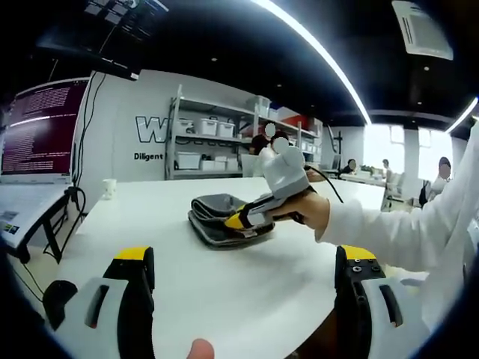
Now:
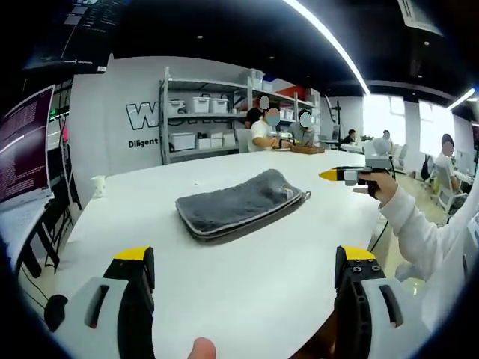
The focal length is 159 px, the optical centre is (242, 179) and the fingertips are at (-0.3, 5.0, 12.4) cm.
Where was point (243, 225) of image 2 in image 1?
[253, 237]
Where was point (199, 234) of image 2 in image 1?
[210, 242]
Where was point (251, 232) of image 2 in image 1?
[259, 243]
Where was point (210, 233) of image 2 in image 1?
[221, 242]
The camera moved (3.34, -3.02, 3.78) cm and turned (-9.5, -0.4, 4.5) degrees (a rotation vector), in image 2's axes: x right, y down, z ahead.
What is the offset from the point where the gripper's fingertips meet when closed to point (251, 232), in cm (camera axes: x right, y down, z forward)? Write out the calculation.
Match in image 1: (259, 243)
Lens distortion: too large to triangulate
Depth by eye ≈ 31.5 cm
Right of the camera ≈ 1.7 cm
Down from the camera ≈ 11.0 cm
From the fingertips = (right, down, depth) - fingertips = (1.7, 11.0, 31.5) - (-0.3, 5.0, 12.4) = (2.0, 6.0, 19.1) cm
Is that point where the fingertips would close? no
